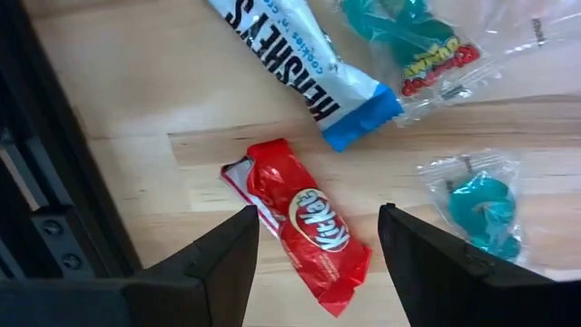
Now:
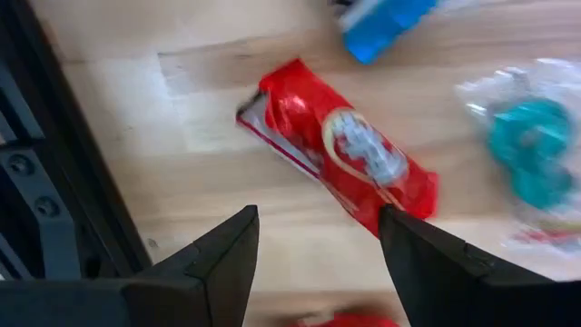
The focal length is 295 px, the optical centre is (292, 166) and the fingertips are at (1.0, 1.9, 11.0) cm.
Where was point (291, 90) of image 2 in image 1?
[272, 162]
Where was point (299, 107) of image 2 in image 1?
[275, 177]
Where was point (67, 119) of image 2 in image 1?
[90, 185]
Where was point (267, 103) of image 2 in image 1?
[250, 168]
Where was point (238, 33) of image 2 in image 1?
[237, 120]
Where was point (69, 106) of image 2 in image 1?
[92, 174]
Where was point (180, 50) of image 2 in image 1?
[187, 132]
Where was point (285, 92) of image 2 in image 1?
[266, 162]
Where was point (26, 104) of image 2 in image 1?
[58, 177]
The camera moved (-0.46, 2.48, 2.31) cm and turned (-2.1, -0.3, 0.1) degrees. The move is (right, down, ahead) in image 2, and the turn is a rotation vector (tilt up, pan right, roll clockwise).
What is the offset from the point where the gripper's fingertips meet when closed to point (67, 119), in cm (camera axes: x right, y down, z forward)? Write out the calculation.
In image 1: (90, 185)
Lens distortion: small
With the camera's turn undone = (90, 185) rotated by (2.1, 0.3, -0.1) degrees = (93, 174)
Disparity in y = 174 - 119 = 55 px
Pixels from centre = 174 - 166 = 8 px
Depth = (focal length · move down - pixels from centre · move ahead) / disparity = (295 · 2.48 - 8 · 2.31) / 55 = (731.6 - 18.48) / 55 = 713.12 / 55 = 13.0 cm
Right of the camera ≈ -10.1 cm
Down from the camera ≈ -2.1 cm
From the fingertips = (right, down, depth) - fingertips = (-10.1, -2.1, 13.0) - (1.0, 1.9, 11.0) = (-11.1, -4.0, 2.0) cm
Between the fingers? no
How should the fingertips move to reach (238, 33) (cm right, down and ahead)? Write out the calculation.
In image 1: (237, 120)
Lens distortion: small
With the camera's turn undone = (237, 120) rotated by (2.1, 0.3, -0.1) degrees = (238, 109)
Disparity in y = 109 - 33 = 76 px
Pixels from centre = 109 - 166 = -57 px
Depth = (focal length · move down - pixels from centre · move ahead) / disparity = (295 · 2.48 - (-57) · 2.31) / 76 = (731.6 - (-131.67)) / 76 = 863.27 / 76 = 11.4 cm
Right of the camera = (x - centre x) · depth / focal length = (238 - 292) · 11.4 / 295 = -2.1 cm
Down from the camera = (y - centre y) · depth / focal length = (33 - 166) · 11.4 / 295 = -5.1 cm
From the fingertips = (right, down, depth) - fingertips = (-2.1, -5.1, 11.4) - (1.0, 1.9, 11.0) = (-3.1, -7.0, 0.4) cm
Between the fingers? no
